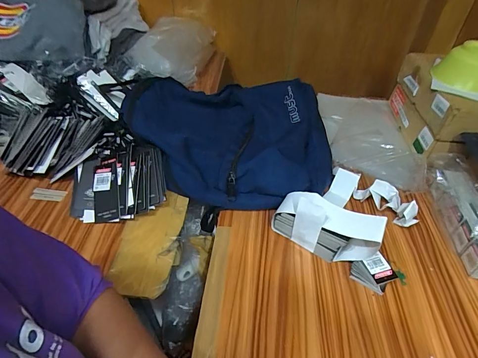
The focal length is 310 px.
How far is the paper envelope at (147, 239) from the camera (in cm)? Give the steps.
Edge pixels: (168, 191), (132, 296)
Physical size ~ 18.6 cm
Size in pixels = sqrt((168 - 132)**2 + (296 - 191)**2) = 111 px
Distance from the camera = focal length * physical size / size in pixels = 310 * 18.6 / 111 = 51.9 cm
